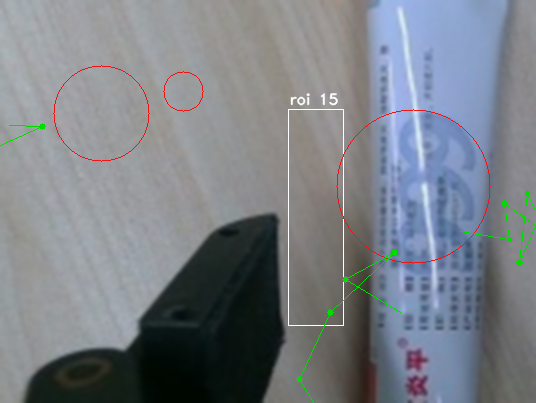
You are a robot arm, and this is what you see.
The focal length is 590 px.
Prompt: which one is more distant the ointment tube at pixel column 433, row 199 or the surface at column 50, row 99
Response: the surface at column 50, row 99

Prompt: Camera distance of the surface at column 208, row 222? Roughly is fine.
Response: around 13 centimeters

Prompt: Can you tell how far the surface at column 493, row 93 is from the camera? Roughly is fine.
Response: around 12 centimeters

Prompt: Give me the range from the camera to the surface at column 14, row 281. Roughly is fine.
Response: around 14 centimeters

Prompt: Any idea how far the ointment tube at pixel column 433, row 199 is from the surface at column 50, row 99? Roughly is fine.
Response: around 9 centimeters

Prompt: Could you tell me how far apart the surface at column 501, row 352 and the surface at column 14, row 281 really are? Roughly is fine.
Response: around 11 centimeters

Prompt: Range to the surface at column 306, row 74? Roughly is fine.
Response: around 13 centimeters

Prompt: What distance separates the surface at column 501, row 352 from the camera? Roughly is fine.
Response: around 13 centimeters

